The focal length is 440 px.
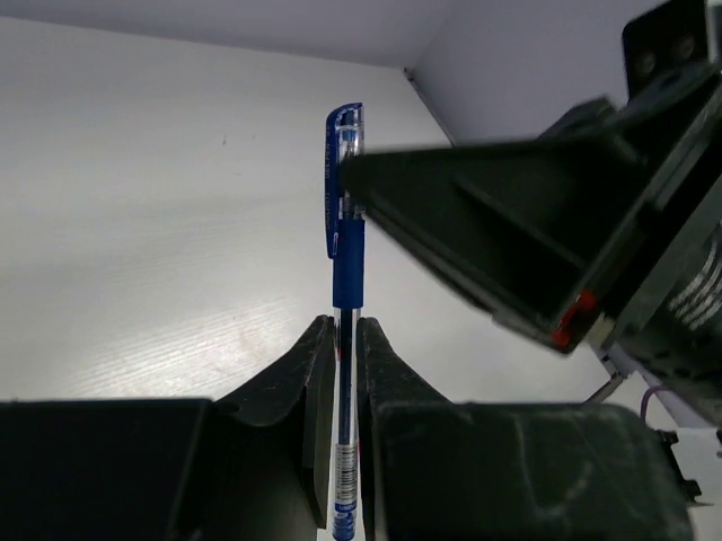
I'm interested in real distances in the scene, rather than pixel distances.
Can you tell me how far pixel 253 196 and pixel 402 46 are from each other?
1.801ft

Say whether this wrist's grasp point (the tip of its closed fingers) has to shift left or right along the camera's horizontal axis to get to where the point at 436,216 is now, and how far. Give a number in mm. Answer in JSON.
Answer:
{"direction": "right", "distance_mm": 28}

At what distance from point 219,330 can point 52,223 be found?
0.591 ft

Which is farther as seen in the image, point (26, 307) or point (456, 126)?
point (456, 126)

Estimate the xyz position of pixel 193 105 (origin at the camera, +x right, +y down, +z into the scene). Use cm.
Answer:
(-22.2, -22.3, 56.9)

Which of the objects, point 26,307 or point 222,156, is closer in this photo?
point 26,307

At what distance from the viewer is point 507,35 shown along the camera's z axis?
78.9 cm

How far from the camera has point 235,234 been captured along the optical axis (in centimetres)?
49.4

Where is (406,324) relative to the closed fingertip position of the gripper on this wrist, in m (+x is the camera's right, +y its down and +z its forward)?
(0.058, 0.042, 0.399)

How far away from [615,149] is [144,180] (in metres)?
0.47

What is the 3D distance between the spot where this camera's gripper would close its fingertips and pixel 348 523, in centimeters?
7.0

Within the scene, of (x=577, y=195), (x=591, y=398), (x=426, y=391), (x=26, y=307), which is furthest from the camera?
(x=591, y=398)

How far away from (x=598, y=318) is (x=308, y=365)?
0.10 meters

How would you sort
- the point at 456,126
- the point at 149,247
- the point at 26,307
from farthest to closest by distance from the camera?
the point at 456,126, the point at 149,247, the point at 26,307

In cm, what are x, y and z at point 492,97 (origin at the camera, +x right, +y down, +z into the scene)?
(24.3, -34.1, 83.4)

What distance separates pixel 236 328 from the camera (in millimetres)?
436

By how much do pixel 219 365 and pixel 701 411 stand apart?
0.36 meters

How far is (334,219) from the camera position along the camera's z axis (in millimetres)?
141

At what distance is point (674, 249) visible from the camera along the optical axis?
0.14m

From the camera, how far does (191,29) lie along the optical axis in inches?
25.38

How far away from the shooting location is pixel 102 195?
44.1 cm

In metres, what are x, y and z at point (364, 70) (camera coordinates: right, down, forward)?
(0.001, -0.395, 0.839)

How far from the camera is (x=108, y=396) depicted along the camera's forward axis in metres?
0.35

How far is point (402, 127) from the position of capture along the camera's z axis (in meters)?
0.79

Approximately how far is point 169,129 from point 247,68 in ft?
0.67

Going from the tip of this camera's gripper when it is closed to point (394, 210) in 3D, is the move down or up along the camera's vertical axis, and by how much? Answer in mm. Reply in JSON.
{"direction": "up", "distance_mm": 36}

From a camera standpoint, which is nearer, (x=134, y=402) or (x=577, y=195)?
(x=134, y=402)
